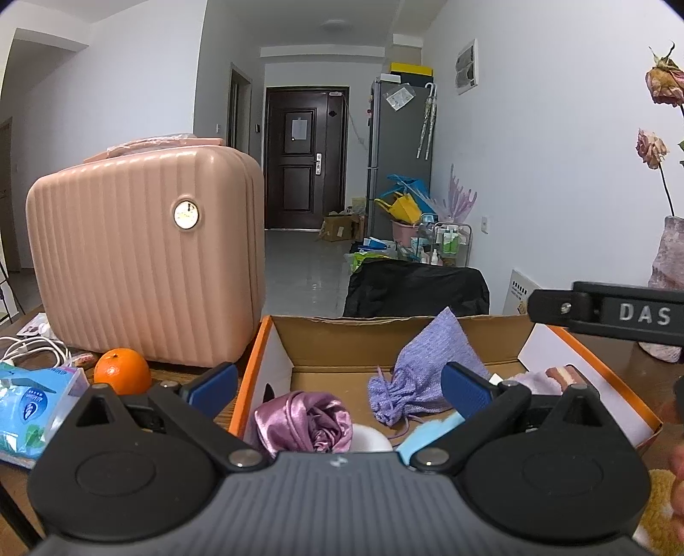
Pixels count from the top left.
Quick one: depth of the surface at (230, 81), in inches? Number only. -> 106.3
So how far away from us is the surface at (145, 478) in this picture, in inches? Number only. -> 1.8
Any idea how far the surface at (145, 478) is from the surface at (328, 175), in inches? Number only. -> 184.2
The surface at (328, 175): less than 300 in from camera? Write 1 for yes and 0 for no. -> 1
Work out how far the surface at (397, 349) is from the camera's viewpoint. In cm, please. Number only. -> 34.4
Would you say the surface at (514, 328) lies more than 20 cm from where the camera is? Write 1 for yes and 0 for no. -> 1
